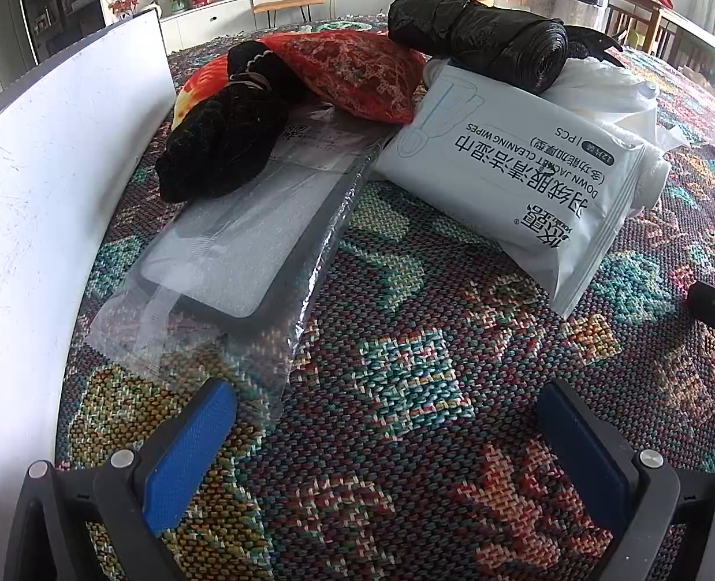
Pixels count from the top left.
Is the gap between the camera and the spot at pixel (x=523, y=254) smaller than 20 cm? yes
what is distance between the spot at pixel (x=449, y=213) and the spot at pixel (x=369, y=242)
Answer in centimeters. Somewhere around 3.8 cm.
Determine whether the spot at pixel (x=236, y=0) is positioned at a distance of less than 130 cm from the camera. no
